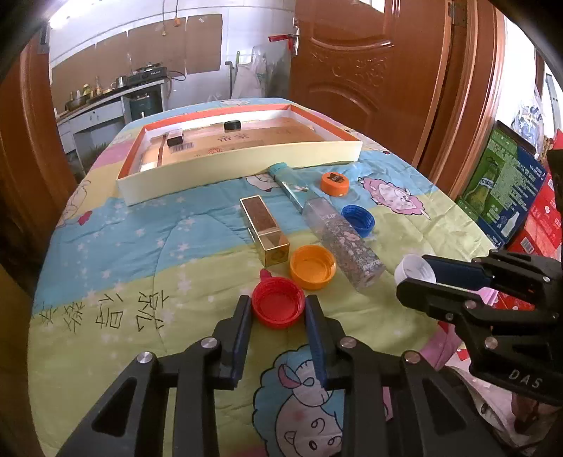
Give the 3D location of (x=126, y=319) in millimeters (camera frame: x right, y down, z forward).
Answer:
(-100, 48, 109)

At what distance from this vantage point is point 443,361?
0.10 m

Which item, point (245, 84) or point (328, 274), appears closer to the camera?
point (328, 274)

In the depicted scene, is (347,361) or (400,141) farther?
(400,141)

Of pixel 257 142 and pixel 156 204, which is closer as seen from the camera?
pixel 156 204

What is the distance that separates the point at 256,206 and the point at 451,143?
613 mm

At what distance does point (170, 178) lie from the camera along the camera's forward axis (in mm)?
189

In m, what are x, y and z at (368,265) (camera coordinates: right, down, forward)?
(0.058, 0.013, 0.131)

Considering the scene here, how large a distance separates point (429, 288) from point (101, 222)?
0.28 metres

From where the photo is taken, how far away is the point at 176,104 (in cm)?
151.6

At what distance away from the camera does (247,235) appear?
16.9 centimetres

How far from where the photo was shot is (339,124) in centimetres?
43.0

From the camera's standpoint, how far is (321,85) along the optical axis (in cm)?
74.8

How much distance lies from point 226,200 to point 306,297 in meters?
0.12

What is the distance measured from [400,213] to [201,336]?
0.708 ft

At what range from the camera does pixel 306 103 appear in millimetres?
891

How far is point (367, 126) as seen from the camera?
2.092ft

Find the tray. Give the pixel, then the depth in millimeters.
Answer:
(219, 166), 206 millimeters
